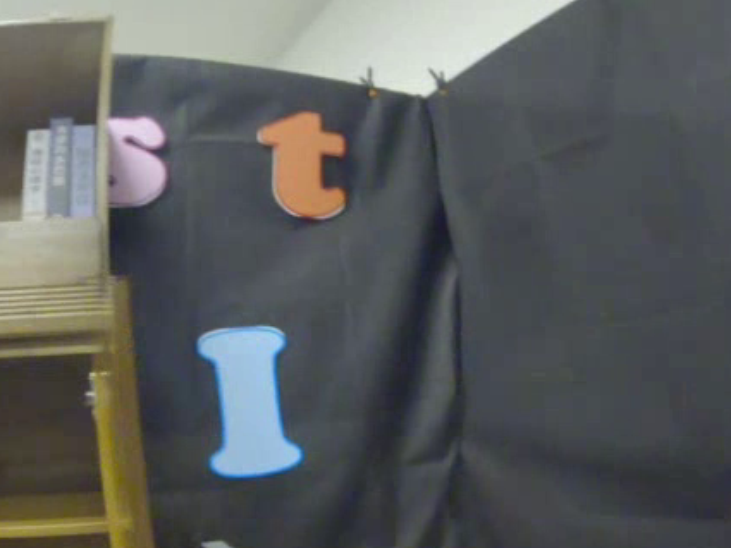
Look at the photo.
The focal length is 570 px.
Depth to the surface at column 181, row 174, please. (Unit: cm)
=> Around 99.5 centimeters
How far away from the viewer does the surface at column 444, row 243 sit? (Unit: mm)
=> Around 1120 millimeters
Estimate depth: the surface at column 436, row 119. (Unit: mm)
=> Around 1249 millimeters
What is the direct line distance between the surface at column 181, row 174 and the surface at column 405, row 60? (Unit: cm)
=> Around 83.3 centimeters
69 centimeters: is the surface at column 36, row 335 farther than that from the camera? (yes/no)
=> No
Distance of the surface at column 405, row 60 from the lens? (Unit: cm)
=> Around 148.7 centimeters
